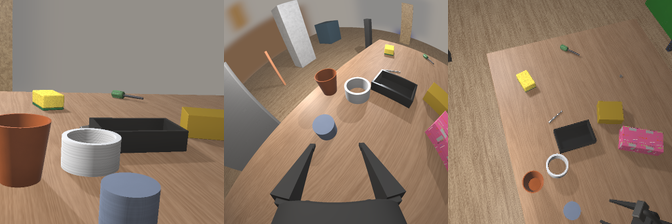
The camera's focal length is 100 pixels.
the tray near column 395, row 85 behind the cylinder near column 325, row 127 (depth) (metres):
0.096
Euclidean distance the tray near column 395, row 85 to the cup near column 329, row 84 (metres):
0.272
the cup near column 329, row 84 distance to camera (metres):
0.349
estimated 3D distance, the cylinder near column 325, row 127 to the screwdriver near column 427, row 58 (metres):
0.799
